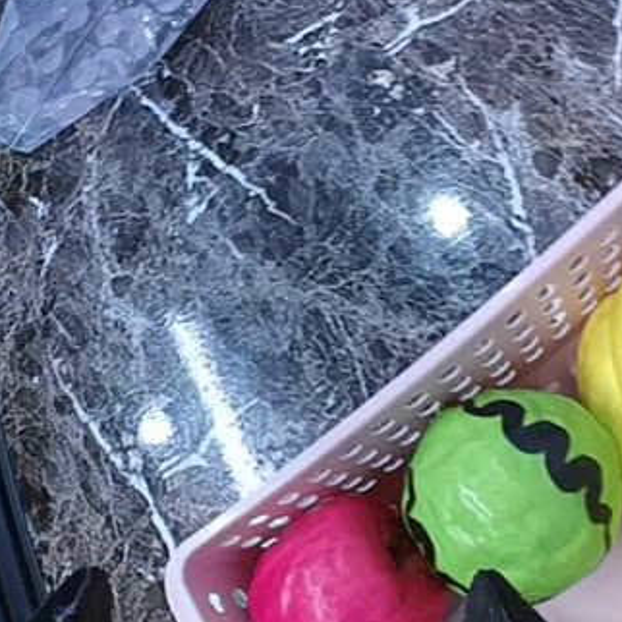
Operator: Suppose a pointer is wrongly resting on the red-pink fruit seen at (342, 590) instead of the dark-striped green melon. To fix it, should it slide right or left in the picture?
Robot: right
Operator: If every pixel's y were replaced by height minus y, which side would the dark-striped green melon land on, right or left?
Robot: right
